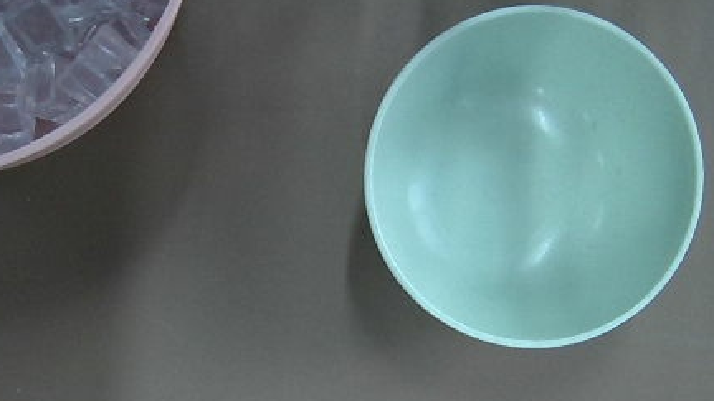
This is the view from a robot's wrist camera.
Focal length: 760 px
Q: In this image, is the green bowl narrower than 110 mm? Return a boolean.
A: False
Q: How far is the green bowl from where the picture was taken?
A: 351 mm
